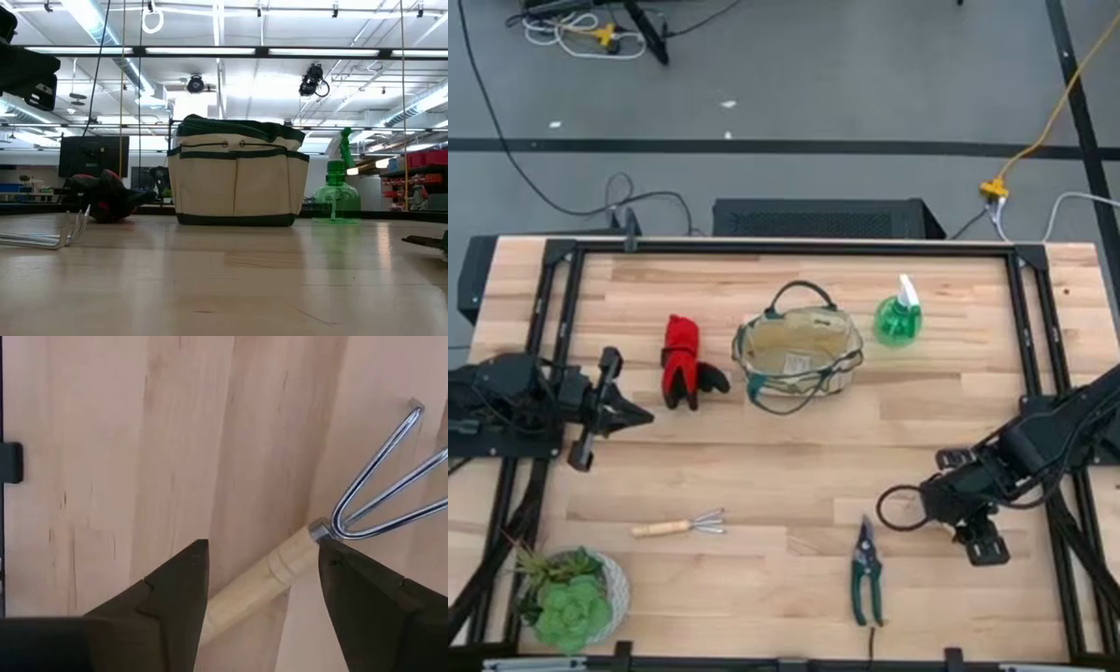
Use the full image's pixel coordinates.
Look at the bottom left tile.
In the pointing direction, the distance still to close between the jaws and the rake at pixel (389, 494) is 32 mm.
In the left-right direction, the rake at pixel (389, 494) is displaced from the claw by 55 mm to the right.
